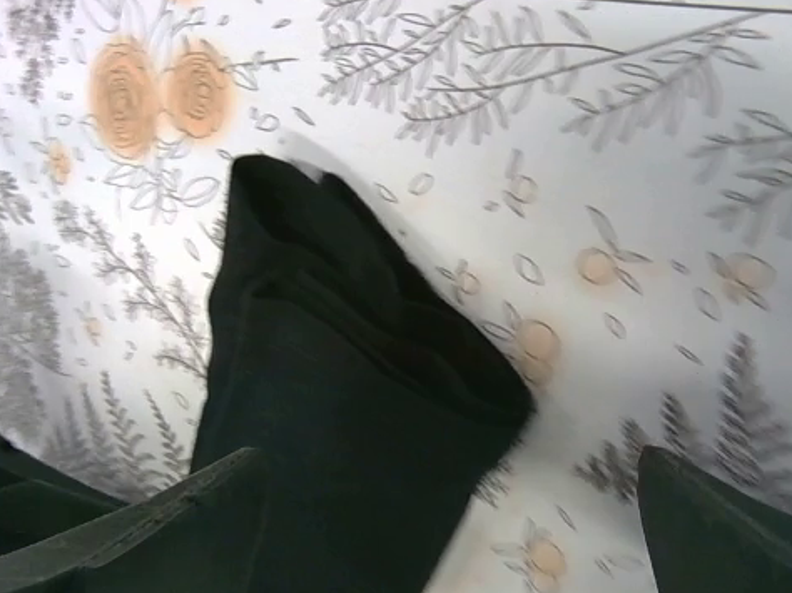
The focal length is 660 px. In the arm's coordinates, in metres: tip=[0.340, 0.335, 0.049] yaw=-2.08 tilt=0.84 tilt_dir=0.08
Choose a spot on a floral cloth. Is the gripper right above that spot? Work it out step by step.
Floral cloth: pixel (697, 187)
Going straight down, the gripper lands at: (485, 447)
Error right in the picture ~ 0.043 m
Error up in the picture ~ 0.061 m
Picture right, in the arm's axes = (cos(yaw), sin(yaw)) = (cos(-2.08), sin(-2.08)) = (-0.487, -0.873)
Picture up, in the arm's axes = (-sin(yaw), cos(yaw)) = (0.873, -0.487)
Move = error right * picture right + error up * picture up = 0.043 * (-0.487, -0.873) + 0.061 * (0.873, -0.487) = (0.032, -0.067) m
Target = tip + move = (0.340, 0.335) + (0.032, -0.067) = (0.372, 0.268) m
Length of the move = sqrt(0.032**2 + (-0.067)**2) = 0.074 m
Lined up (within 0.02 m)? 0.074 >= 0.02, so no
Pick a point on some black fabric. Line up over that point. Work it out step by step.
Black fabric: pixel (378, 401)
Going straight down, the gripper lands at: (485, 447)
Error right in the picture ~ -0.027 m
Error up in the picture ~ 0.009 m
Picture right, in the arm's axes = (cos(yaw), sin(yaw)) = (cos(-2.08), sin(-2.08)) = (-0.487, -0.873)
Picture up, in the arm's axes = (-sin(yaw), cos(yaw)) = (0.873, -0.487)
Move = error right * picture right + error up * picture up = -0.027 * (-0.487, -0.873) + 0.009 * (0.873, -0.487) = (0.021, 0.019) m
Target = tip + move = (0.340, 0.335) + (0.021, 0.019) = (0.361, 0.354) m
Length of the move = sqrt(0.021**2 + 0.019**2) = 0.028 m
Lined up to begin with (within 0.02 m)? 0.028 >= 0.02, so no
